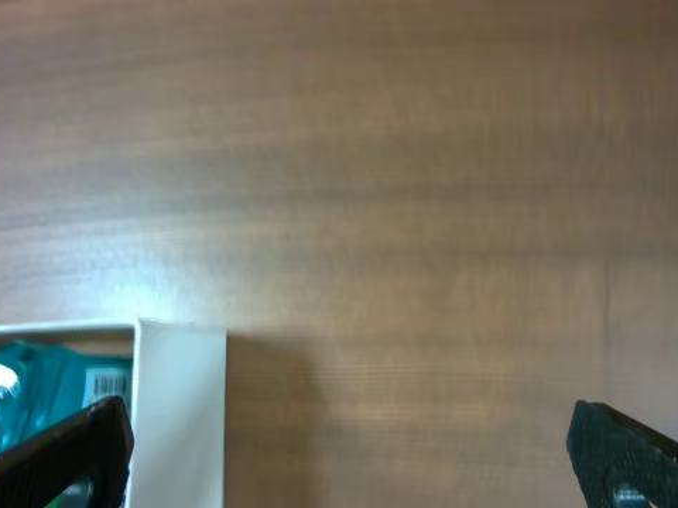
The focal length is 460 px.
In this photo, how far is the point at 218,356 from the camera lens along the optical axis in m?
0.31

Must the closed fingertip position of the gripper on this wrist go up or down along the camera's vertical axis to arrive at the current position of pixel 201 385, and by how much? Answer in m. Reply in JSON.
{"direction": "down", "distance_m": 0.045}

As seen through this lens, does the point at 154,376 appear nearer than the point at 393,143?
Yes

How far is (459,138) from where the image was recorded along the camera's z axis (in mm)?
328

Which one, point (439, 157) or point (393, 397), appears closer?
point (393, 397)

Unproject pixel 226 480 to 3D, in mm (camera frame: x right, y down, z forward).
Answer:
(-73, 148, 303)

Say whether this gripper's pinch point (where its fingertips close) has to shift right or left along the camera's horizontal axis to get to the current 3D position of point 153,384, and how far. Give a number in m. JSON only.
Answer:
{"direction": "left", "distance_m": 0.097}

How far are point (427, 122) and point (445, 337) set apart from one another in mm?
158

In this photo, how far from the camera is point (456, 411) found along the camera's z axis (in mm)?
285

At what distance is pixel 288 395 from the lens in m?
0.31

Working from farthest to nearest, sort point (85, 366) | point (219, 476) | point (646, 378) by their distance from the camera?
1. point (219, 476)
2. point (646, 378)
3. point (85, 366)

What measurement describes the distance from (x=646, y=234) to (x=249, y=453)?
0.975 ft

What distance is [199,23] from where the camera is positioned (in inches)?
15.67

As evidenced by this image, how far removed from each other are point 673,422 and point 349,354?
7.83 inches

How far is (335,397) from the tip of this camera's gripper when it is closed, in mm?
216

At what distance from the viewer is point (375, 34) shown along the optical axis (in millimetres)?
362

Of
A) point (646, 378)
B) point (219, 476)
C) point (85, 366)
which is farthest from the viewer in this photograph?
point (219, 476)

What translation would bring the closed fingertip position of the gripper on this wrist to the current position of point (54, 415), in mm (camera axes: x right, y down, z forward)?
(-133, 39, 118)

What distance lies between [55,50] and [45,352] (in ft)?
1.09

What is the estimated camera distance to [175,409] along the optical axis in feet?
0.82

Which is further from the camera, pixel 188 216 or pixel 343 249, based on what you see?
pixel 188 216

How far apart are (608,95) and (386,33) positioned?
0.565 ft

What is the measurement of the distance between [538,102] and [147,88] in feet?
1.03

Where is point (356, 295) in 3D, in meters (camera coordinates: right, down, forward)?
(0.013, 0.029, 0.315)

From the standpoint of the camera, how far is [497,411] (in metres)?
0.28

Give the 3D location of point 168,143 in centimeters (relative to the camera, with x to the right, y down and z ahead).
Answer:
(-13.6, -8.9, 37.5)

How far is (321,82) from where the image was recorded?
36.1 centimetres
